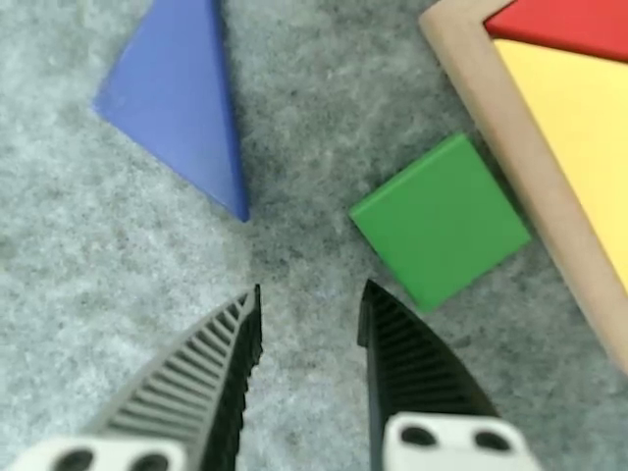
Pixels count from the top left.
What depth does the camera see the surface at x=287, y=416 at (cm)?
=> Estimated at 14.4 cm.
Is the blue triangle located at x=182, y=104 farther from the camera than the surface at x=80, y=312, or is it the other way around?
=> That's the surface at x=80, y=312.
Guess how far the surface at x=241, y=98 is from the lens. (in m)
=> About 0.120 m from the camera.
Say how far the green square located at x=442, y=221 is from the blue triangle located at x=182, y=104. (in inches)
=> roughly 2.9 in
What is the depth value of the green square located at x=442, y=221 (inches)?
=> It's 4.7 in away.
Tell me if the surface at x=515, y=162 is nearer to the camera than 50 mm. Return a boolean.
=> false
